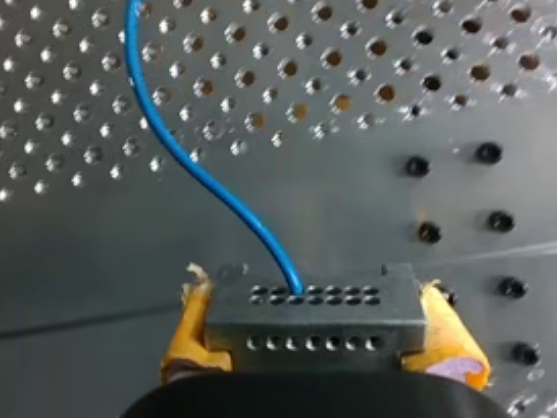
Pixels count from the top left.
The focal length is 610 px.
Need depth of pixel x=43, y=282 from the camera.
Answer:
0.308 m
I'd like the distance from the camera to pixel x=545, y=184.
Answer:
0.258 m
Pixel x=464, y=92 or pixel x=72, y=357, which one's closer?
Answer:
pixel x=464, y=92
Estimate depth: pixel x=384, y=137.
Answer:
0.269 m
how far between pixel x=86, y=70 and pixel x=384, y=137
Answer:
0.141 m
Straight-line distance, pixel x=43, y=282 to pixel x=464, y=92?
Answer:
0.218 m
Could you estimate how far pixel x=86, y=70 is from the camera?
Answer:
0.293 m
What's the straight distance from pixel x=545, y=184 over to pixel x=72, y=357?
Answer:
0.238 m
